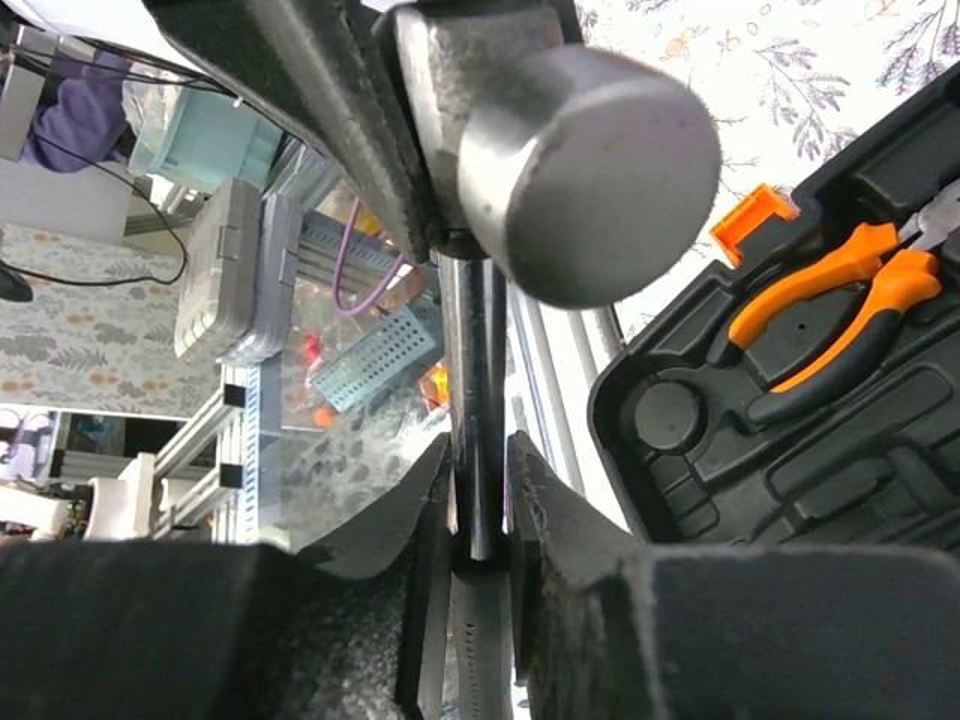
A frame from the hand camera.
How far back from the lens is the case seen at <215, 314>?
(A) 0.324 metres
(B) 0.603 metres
(B) 0.603 metres
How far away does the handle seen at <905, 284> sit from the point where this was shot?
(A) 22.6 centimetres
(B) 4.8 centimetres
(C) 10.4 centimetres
(A) 22.6 centimetres
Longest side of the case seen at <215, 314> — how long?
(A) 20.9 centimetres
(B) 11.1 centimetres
(A) 20.9 centimetres
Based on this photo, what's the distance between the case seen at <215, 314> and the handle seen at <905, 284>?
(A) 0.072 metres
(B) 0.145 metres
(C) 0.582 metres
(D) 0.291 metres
(C) 0.582 metres
